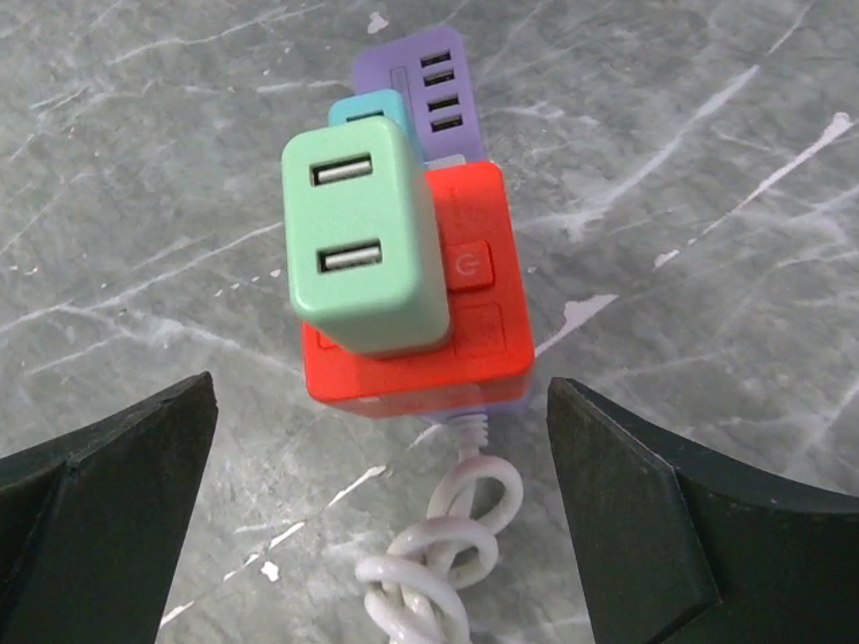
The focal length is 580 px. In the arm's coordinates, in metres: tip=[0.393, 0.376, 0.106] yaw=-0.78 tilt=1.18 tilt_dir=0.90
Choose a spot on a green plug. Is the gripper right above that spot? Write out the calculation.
Green plug: at (359, 218)
Spot straight below the gripper: (381, 392)
Gap right in the image: about 0.011 m, ignoring height (the point only appears left of the landing spot because of the viewpoint)
Gap up in the image: about 0.025 m
Image right, in the arm's axes = (cos(yaw), sin(yaw)) = (cos(-0.78), sin(-0.78)) = (0.711, -0.703)
Image up, in the arm's axes = (-sin(yaw), cos(yaw)) = (0.703, 0.711)
Move = gap right * image right + gap up * image up = 0.011 * (0.711, -0.703) + 0.025 * (0.703, 0.711) = (0.025, 0.010) m
New position = tip + move = (0.393, 0.376) + (0.025, 0.010) = (0.418, 0.386) m
Distance to move = sqrt(0.025^2 + 0.010^2) = 0.027 m
Lined up (within 0.02 m)? 0.027 >= 0.02, so no
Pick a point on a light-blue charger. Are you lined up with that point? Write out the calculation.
Light-blue charger: at (379, 103)
Spot straight below the gripper: (381, 392)
Gap right in the image: about -0.004 m
Gap up in the image: about 0.095 m
Image right, in the arm's axes = (cos(yaw), sin(yaw)) = (cos(-0.78), sin(-0.78)) = (0.711, -0.703)
Image up, in the arm's axes = (-sin(yaw), cos(yaw)) = (0.703, 0.711)
Move = gap right * image right + gap up * image up = -0.004 * (0.711, -0.703) + 0.095 * (0.703, 0.711) = (0.064, 0.070) m
New position = tip + move = (0.393, 0.376) + (0.064, 0.070) = (0.457, 0.446) m
Distance to move = sqrt(0.064^2 + 0.070^2) = 0.095 m
Lined up (within 0.02 m)? 0.095 >= 0.02, so no
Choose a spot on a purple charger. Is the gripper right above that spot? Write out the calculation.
Purple charger: at (415, 66)
Spot straight below the gripper: (381, 392)
Gap right in the image: about -0.003 m
Gap up in the image: about 0.145 m
Image right, in the arm's axes = (cos(yaw), sin(yaw)) = (cos(-0.78), sin(-0.78)) = (0.711, -0.703)
Image up, in the arm's axes = (-sin(yaw), cos(yaw)) = (0.703, 0.711)
Move = gap right * image right + gap up * image up = -0.003 * (0.711, -0.703) + 0.145 * (0.703, 0.711) = (0.100, 0.105) m
New position = tip + move = (0.393, 0.376) + (0.100, 0.105) = (0.493, 0.481) m
Distance to move = sqrt(0.100^2 + 0.105^2) = 0.145 m
Lined up (within 0.02 m)? 0.145 >= 0.02, so no
